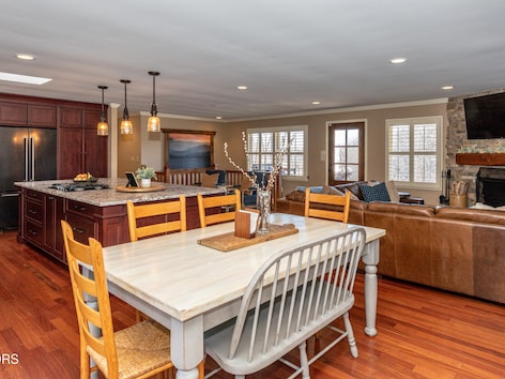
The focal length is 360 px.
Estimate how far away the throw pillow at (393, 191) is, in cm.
568.4
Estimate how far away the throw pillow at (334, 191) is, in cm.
493.8
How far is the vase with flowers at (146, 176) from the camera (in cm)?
436.3
